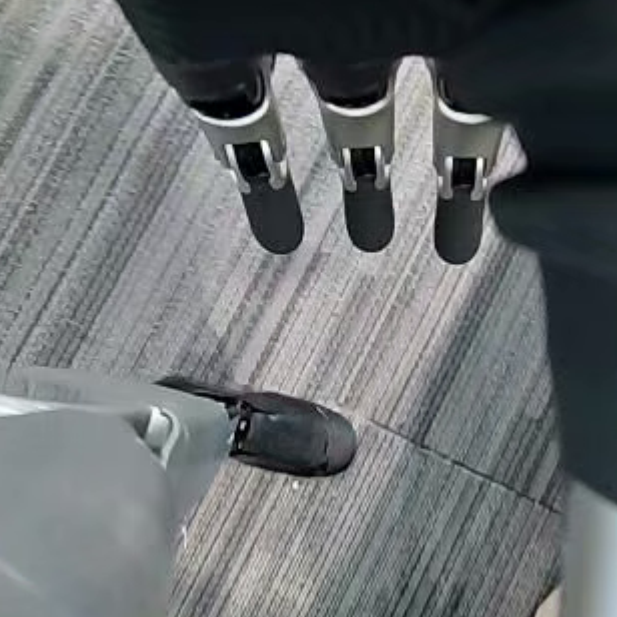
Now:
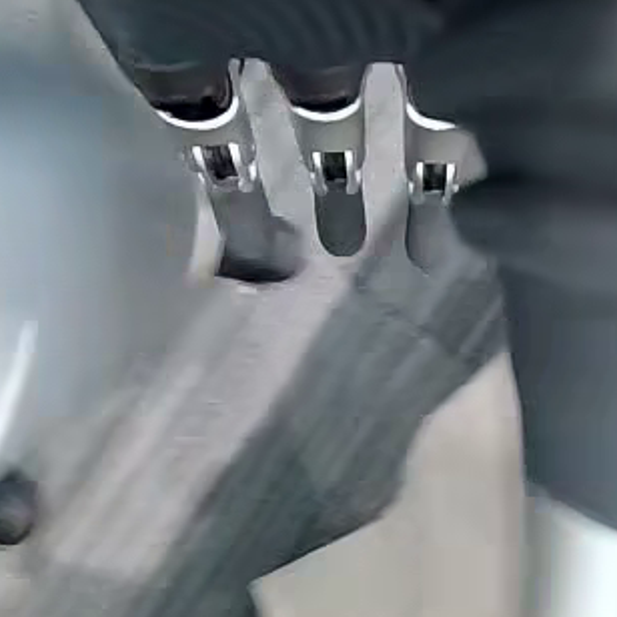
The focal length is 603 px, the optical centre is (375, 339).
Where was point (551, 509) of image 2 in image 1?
on the gripper
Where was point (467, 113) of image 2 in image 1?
on the gripper
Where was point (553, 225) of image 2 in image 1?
on the gripper
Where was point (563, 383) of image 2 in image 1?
on the gripper
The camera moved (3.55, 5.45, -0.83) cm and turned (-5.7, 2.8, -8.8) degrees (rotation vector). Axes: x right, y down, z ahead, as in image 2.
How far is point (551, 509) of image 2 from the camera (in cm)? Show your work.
In image 1: it moves with the camera, so can't triangulate
Estimated depth: about 8.4 cm
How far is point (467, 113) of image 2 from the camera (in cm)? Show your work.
In image 1: it moves with the camera, so can't triangulate
Estimated depth: about 6.6 cm
